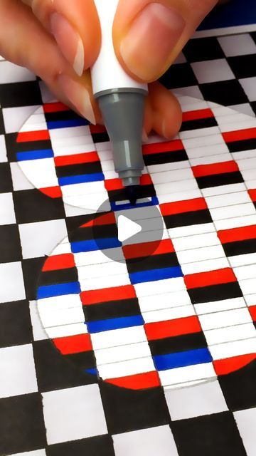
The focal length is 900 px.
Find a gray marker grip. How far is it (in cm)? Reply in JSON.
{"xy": [124, 130], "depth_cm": 19.6}
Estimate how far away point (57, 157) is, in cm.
21.4
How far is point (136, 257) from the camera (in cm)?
19.4
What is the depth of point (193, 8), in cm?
19.4
